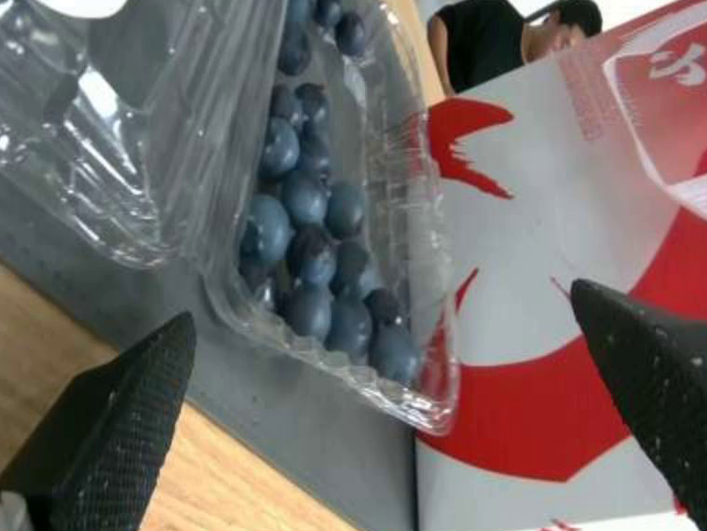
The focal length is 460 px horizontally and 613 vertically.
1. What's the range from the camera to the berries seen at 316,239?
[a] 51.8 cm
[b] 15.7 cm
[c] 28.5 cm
b
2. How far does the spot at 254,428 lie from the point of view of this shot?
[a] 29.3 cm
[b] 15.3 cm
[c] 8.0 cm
b
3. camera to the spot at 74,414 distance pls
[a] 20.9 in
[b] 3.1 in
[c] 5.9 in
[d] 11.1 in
b
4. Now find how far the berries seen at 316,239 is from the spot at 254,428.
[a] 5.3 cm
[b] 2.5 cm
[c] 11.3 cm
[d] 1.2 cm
a
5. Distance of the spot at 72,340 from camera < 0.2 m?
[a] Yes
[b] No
a
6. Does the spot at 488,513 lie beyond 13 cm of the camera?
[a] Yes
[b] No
a
